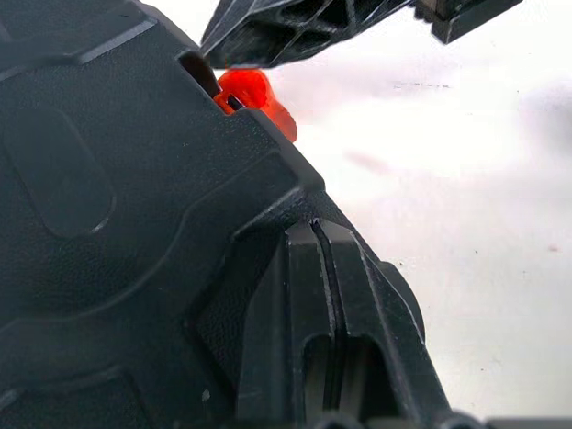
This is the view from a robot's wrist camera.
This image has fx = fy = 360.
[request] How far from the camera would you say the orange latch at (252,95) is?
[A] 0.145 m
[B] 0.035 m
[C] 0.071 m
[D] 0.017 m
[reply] A
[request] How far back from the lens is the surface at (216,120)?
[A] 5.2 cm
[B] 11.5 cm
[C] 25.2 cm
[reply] B
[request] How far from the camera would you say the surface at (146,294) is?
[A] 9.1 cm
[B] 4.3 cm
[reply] A
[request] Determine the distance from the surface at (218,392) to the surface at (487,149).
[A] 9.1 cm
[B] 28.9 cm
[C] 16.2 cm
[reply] C
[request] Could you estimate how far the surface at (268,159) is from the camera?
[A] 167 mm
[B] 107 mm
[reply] B
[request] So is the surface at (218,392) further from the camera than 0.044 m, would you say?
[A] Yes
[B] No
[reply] A
